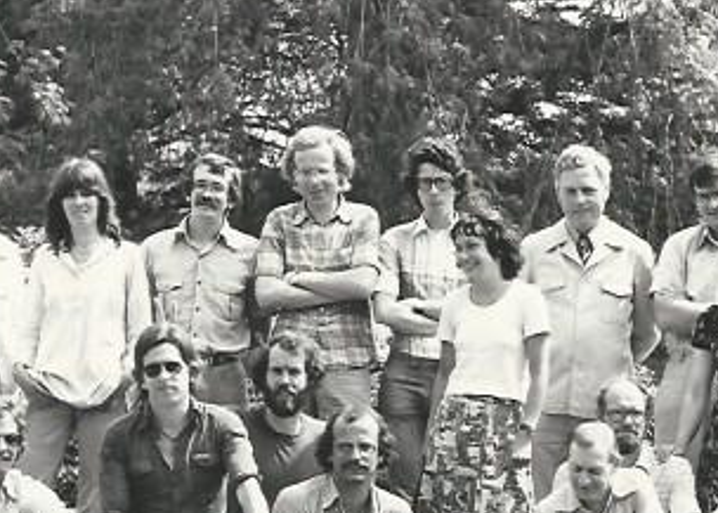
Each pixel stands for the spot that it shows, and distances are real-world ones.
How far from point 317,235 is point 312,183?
22 centimetres

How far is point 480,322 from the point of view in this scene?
8754 mm

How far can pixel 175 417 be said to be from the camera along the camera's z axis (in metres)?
8.50

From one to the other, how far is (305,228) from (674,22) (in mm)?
8018

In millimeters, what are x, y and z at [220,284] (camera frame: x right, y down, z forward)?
(-588, 120, 9336)

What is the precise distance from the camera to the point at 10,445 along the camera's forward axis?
851 cm

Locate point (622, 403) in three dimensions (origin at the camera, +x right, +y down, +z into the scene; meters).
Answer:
(1.02, 0.57, 8.63)

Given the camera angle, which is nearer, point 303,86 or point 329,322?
point 329,322

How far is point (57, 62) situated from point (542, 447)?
1114 centimetres

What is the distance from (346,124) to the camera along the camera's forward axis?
16.9 m

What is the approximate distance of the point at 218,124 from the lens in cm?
1725

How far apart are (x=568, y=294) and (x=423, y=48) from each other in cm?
751

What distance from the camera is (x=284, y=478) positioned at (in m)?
8.84

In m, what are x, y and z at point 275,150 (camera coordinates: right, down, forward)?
(-0.69, -0.88, 18.11)

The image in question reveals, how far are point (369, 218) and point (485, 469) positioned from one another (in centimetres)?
124

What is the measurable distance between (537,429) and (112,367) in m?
1.83

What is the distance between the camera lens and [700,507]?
893cm

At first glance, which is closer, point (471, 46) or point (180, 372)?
point (180, 372)

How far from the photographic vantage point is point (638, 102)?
17.0 m

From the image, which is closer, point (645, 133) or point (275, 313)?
point (275, 313)

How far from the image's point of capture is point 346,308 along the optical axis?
9.22 meters
